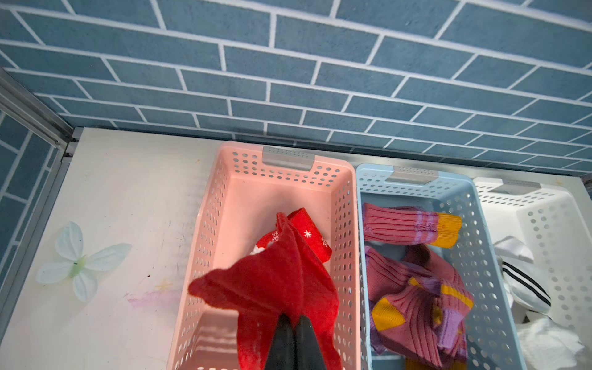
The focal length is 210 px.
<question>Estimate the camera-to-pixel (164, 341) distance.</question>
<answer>around 11 inches</answer>
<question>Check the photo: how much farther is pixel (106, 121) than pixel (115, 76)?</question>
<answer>around 3 inches</answer>
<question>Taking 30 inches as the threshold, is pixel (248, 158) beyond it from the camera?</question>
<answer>nope</answer>
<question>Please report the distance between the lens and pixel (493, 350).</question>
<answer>around 11 inches</answer>
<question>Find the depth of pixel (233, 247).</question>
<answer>around 13 inches</answer>
